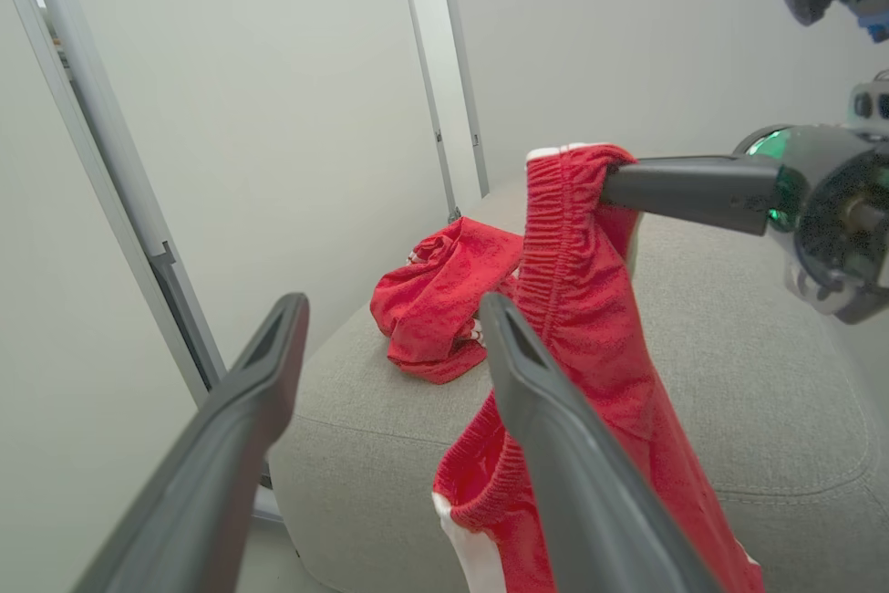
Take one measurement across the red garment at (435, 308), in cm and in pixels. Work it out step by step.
True size ≈ 16.2 cm
Edge pixels: (410, 372), (471, 220)
Apparent size = √((471 - 410)² + (372 - 220)²) = 164 px
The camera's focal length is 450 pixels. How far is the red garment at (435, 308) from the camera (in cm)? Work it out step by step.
Distance from the camera = focal length × true size / apparent size = 450 × 16.2 / 164 = 44.5 cm
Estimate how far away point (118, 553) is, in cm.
5.2
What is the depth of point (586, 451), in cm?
6.6
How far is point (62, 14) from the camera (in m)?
0.526
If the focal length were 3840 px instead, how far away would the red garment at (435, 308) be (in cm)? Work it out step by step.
Distance from the camera = focal length × true size / apparent size = 3840 × 16.2 / 164 = 379.3 cm
